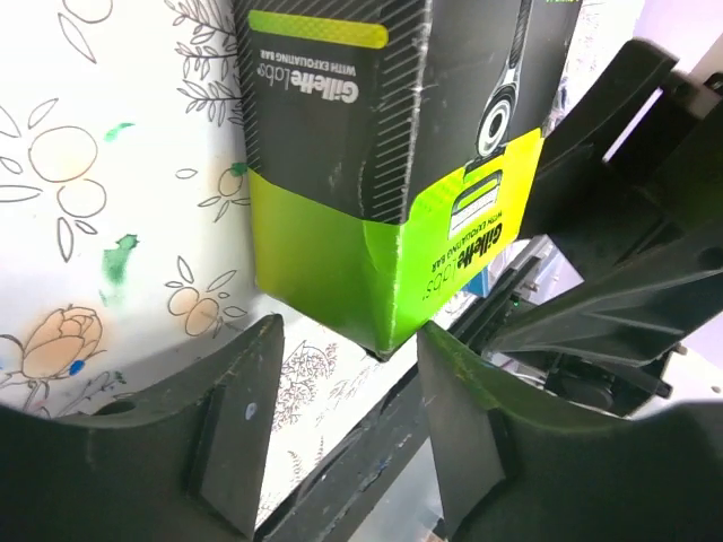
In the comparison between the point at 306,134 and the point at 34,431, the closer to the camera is the point at 34,431.
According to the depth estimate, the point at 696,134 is 0.179 m from the camera.
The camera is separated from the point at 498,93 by 0.113 m.
